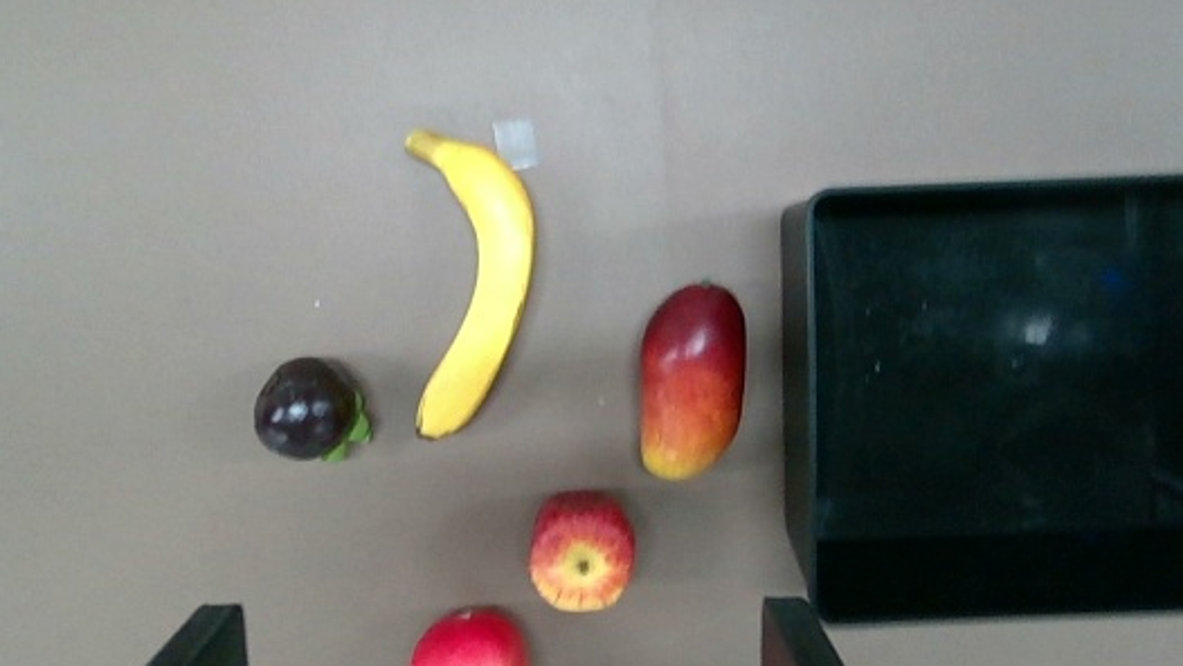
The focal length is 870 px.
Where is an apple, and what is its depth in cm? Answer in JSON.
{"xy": [581, 552], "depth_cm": 51.3}
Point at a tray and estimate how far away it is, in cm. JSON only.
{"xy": [1008, 579], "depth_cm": 50.8}
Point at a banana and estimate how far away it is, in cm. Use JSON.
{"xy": [484, 282], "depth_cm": 52.5}
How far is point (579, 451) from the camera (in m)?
0.57
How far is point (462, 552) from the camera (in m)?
0.58
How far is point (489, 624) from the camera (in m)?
0.54
